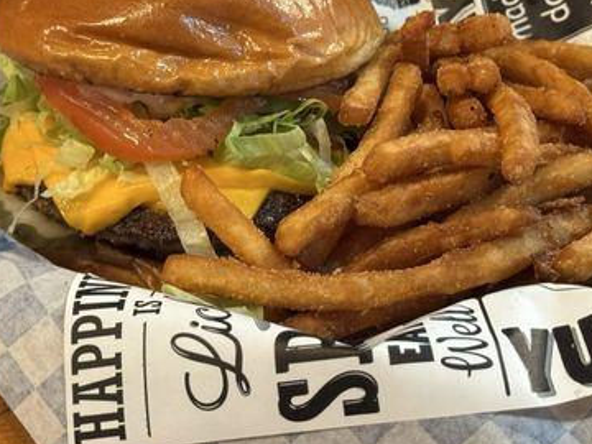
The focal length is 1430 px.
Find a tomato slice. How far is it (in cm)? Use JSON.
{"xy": [135, 129], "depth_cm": 42.1}
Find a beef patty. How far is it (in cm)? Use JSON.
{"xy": [160, 224], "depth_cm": 41.6}
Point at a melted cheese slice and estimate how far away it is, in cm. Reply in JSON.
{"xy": [127, 186], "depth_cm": 41.7}
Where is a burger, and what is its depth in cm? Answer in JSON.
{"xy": [166, 81], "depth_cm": 41.2}
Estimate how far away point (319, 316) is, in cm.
38.2
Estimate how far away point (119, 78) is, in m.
0.414
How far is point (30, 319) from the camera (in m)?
0.371
